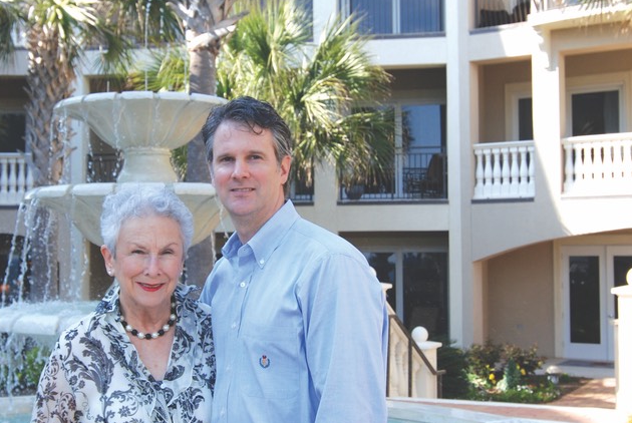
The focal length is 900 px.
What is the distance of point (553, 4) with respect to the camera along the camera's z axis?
16765mm

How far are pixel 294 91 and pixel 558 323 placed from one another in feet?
26.2

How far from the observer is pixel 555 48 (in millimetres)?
17037

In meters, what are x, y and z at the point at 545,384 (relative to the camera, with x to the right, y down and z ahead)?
(3.62, 2.74, 14.48)

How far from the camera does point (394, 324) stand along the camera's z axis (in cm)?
1142

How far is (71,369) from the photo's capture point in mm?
2516

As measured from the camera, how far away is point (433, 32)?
1802 centimetres

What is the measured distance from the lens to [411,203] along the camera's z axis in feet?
58.7

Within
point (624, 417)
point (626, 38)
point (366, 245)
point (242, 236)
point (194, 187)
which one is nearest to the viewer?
point (242, 236)

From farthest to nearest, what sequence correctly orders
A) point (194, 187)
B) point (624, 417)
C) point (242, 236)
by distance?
point (624, 417) > point (194, 187) > point (242, 236)

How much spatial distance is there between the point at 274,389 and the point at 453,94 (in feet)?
51.8

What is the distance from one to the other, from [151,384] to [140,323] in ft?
0.61

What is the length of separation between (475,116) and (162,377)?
15886 mm

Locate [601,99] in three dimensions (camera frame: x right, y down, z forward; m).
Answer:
(5.78, -2.27, 18.66)

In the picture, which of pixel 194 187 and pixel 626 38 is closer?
pixel 194 187

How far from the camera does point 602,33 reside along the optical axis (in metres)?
16.6

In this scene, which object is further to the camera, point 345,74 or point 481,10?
point 481,10

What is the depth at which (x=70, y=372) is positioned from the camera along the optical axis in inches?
99.1

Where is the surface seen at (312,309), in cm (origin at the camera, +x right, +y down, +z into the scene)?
(-1, 24, 226)

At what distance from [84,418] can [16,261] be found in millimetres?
17989

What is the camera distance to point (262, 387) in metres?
2.35

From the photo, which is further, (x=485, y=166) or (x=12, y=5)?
(x=485, y=166)

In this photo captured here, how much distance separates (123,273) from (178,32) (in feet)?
35.3
